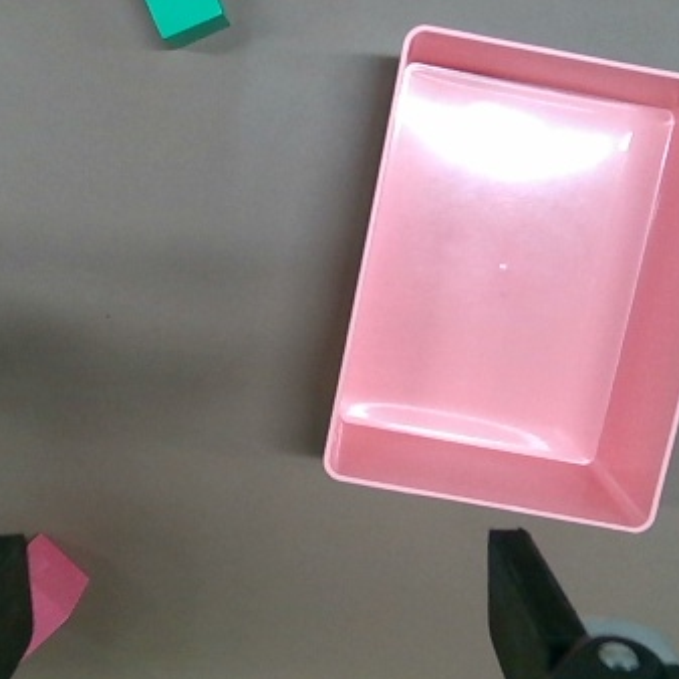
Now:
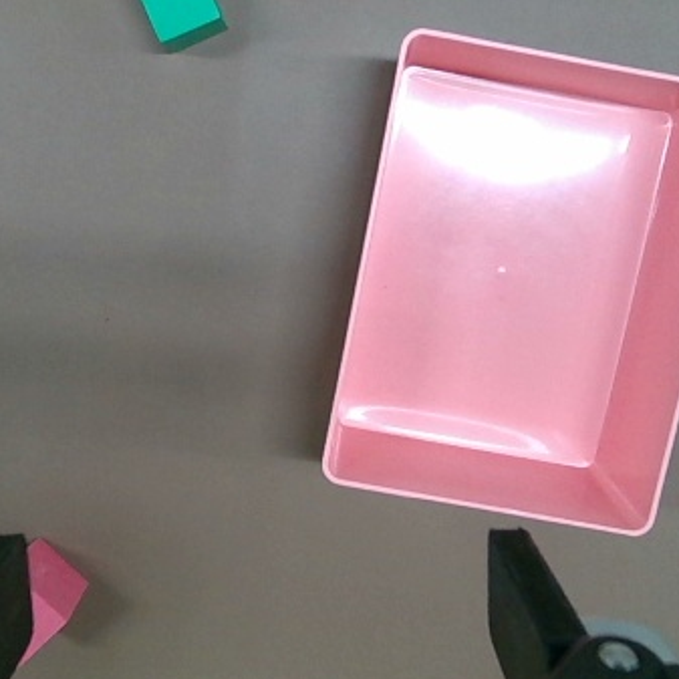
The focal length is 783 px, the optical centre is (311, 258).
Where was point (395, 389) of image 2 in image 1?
[397, 386]
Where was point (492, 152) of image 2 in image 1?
[494, 149]
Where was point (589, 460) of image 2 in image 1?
[590, 457]
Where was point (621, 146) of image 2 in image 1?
[623, 143]
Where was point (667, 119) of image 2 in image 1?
[669, 117]
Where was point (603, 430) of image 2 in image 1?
[604, 427]
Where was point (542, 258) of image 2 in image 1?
[544, 256]
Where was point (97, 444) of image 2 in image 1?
[99, 440]
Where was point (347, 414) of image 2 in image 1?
[349, 410]
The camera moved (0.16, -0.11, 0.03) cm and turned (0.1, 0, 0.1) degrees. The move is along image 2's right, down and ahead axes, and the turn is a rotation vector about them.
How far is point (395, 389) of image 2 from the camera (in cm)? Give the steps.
In image 1: (397, 386)
Lens distortion: small
Corrected for the turn = (397, 386) rotated by (-0.1, 0, -0.1) degrees = (397, 387)
Shift in x = 397 - 395 = 2 px, too small to triangulate
Depth by eye: about 65.2 cm
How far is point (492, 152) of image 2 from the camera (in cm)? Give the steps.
In image 1: (494, 149)
Lens distortion: small
Corrected for the turn = (494, 149) rotated by (-0.1, 0, -0.1) degrees = (494, 150)
Shift in x = 494 - 492 = 2 px, too small to triangulate
Depth by eye: about 62.1 cm
